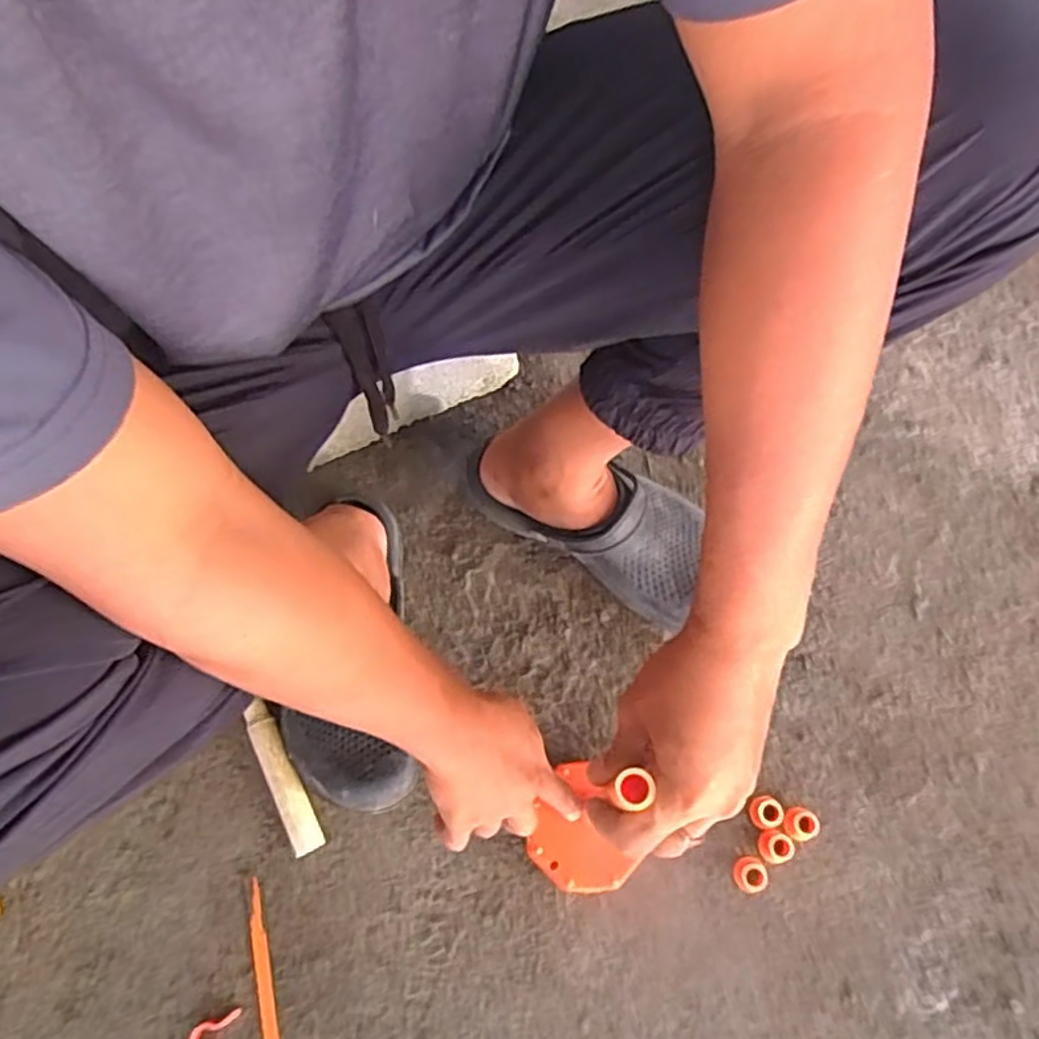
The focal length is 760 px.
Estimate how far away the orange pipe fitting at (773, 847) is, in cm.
65.1
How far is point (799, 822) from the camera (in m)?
0.647
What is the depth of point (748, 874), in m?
0.630
